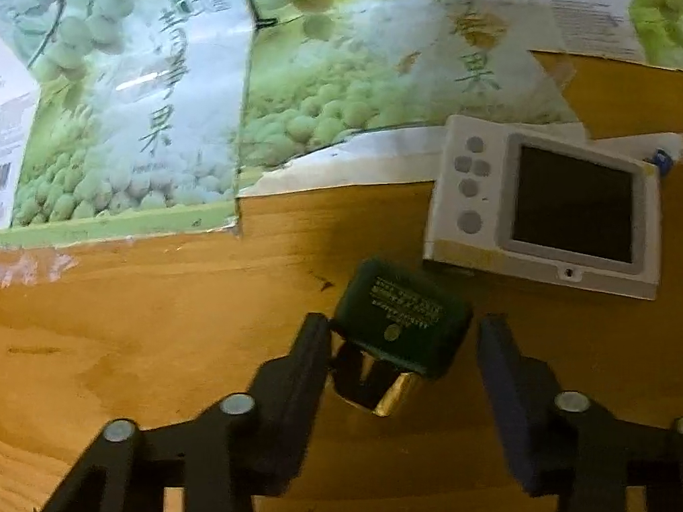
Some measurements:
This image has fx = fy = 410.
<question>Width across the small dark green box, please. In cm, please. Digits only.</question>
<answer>3.7</answer>
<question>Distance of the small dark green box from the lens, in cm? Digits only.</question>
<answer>11.6</answer>
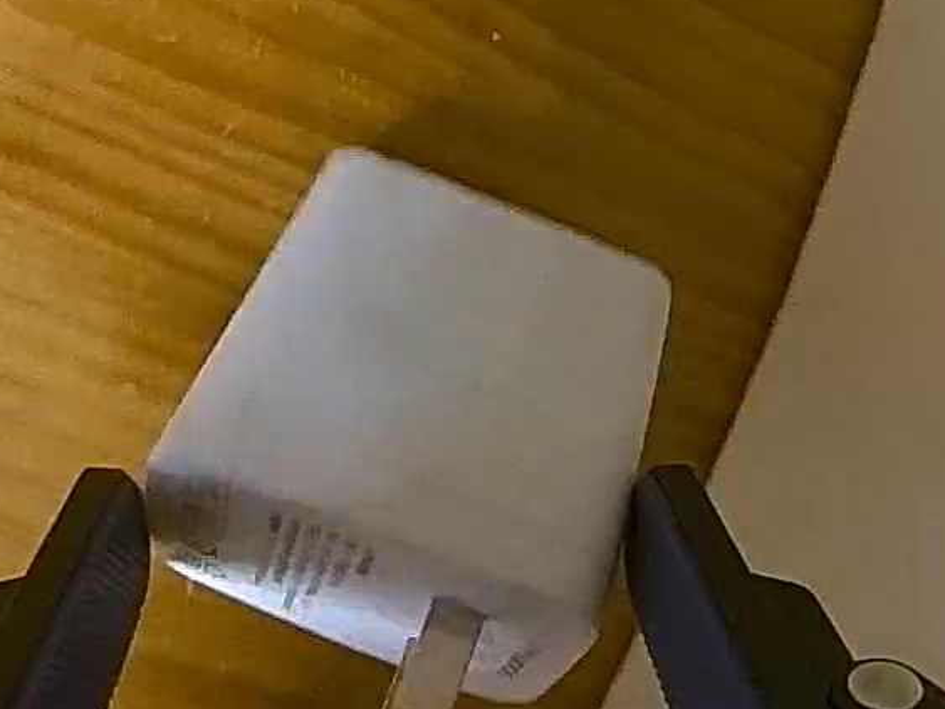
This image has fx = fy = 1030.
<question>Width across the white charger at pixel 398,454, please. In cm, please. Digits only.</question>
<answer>5.3</answer>
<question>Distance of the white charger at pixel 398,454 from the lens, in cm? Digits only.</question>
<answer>11.3</answer>
